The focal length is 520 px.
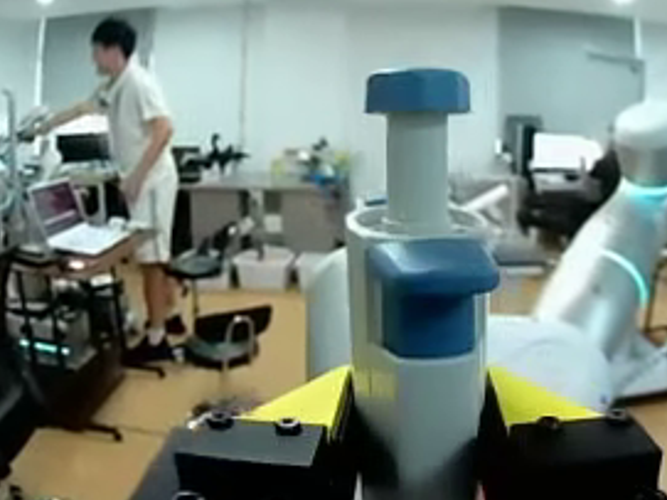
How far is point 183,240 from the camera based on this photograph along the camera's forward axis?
162.34 inches

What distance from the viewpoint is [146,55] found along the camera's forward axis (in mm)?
5212

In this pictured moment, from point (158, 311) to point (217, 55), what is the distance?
339.2cm

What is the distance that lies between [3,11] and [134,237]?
14.258 ft

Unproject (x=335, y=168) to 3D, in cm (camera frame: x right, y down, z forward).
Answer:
(1.7, -63.9, 411.0)

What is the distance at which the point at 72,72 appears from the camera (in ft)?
17.576

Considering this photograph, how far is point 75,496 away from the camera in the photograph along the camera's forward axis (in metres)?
1.586

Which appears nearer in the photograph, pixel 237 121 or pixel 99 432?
pixel 99 432

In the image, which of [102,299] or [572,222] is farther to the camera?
[572,222]

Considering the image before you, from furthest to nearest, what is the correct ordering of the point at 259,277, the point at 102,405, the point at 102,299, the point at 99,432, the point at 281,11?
the point at 281,11 > the point at 259,277 > the point at 102,299 > the point at 102,405 > the point at 99,432

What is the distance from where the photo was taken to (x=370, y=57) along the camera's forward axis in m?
5.047

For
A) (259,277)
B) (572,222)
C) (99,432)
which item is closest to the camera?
(99,432)

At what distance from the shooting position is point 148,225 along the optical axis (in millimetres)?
2439

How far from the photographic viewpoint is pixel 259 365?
2730 mm

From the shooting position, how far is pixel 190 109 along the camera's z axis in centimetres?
528.0

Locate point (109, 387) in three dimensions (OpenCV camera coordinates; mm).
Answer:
(-1119, 704, 2375)

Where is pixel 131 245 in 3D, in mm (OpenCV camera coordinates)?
(-894, 1, 2197)

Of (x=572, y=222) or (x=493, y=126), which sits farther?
(x=493, y=126)

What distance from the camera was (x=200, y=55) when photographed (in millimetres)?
5168

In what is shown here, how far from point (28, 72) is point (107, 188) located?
214.9cm

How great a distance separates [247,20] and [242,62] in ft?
1.481

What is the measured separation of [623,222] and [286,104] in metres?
4.853

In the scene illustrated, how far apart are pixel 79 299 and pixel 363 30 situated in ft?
12.607
